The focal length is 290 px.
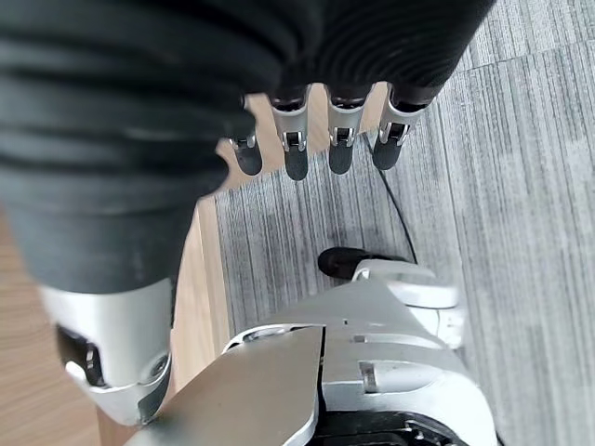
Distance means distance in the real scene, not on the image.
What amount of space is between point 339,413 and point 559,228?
634 millimetres

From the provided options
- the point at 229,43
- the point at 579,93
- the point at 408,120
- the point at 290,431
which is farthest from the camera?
the point at 579,93

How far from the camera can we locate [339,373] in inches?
3.75

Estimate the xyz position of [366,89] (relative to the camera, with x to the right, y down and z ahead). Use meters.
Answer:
(0.032, -0.056, 0.112)

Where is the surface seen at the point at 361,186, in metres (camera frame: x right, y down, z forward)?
(0.162, -0.107, 0.612)

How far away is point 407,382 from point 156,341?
0.075 m

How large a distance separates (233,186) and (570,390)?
73.0cm

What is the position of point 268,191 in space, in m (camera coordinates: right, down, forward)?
(-0.035, -0.106, 0.676)

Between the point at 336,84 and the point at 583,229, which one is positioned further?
the point at 583,229

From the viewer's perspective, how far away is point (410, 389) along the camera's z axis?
0.300ft

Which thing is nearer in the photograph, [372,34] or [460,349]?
[372,34]

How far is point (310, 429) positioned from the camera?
8.0cm

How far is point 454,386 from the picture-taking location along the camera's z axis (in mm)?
92

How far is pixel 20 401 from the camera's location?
321 mm

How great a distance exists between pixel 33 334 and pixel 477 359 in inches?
27.26

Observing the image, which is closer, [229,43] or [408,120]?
[229,43]

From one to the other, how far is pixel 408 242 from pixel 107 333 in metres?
0.593

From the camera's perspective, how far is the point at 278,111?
13.9 cm

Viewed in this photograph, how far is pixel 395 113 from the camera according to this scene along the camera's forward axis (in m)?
0.126

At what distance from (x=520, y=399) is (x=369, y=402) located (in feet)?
2.091

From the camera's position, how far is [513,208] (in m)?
0.533

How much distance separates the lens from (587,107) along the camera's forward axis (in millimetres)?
498

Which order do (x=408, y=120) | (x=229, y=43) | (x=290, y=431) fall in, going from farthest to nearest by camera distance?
(x=408, y=120), (x=290, y=431), (x=229, y=43)
